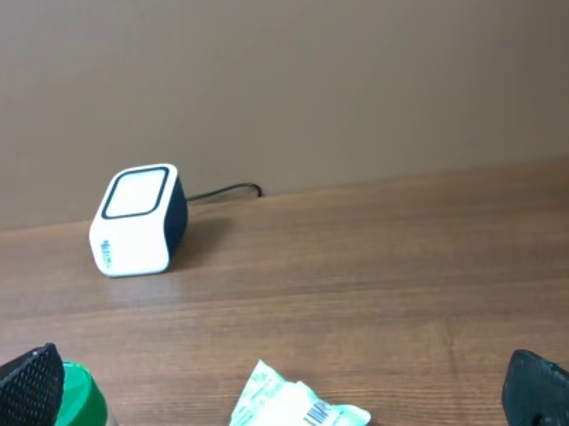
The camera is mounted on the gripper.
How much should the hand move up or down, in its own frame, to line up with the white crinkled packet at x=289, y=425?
Move the gripper 15.8cm down.
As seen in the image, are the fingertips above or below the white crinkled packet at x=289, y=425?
In the image, the fingertips are above the white crinkled packet at x=289, y=425.
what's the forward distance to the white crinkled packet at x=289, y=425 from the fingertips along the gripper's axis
Around 11.7cm to go.
